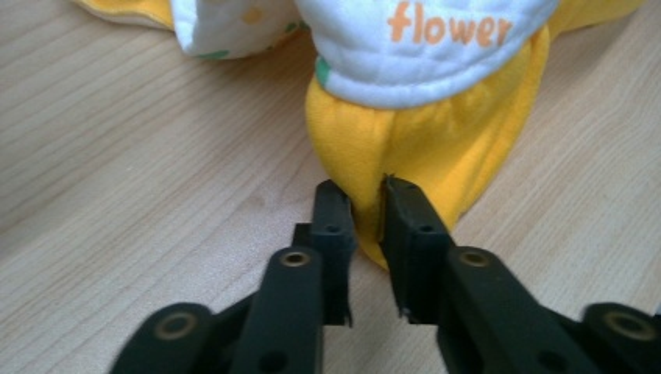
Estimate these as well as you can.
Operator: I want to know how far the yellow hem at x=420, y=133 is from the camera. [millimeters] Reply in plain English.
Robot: The z-distance from the camera to the yellow hem at x=420, y=133 is 86 mm.
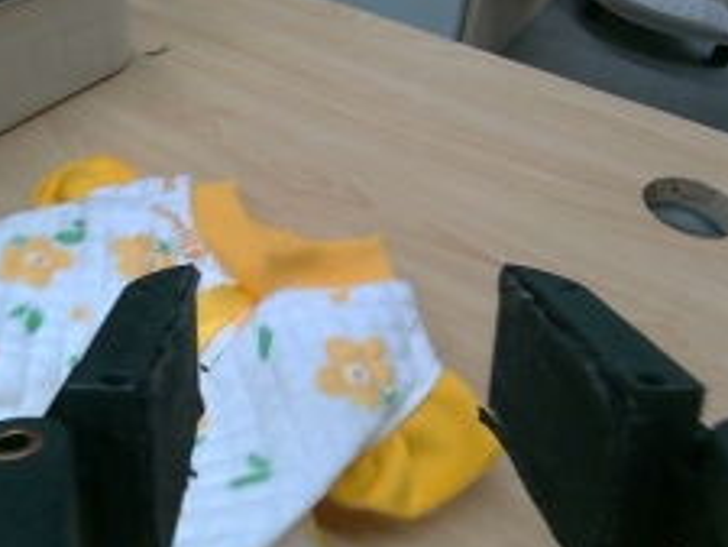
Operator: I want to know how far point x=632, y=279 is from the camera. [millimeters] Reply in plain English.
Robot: The z-distance from the camera to point x=632, y=279 is 342 mm.
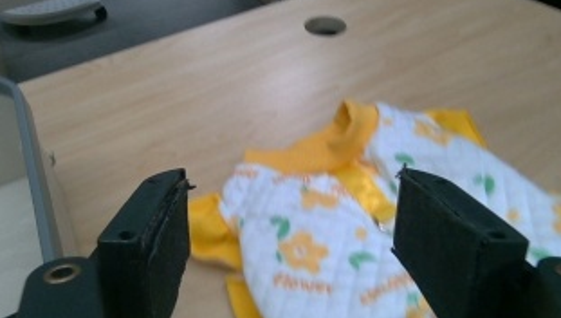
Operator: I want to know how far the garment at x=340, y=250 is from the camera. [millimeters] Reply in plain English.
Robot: The z-distance from the camera to the garment at x=340, y=250 is 229 mm.
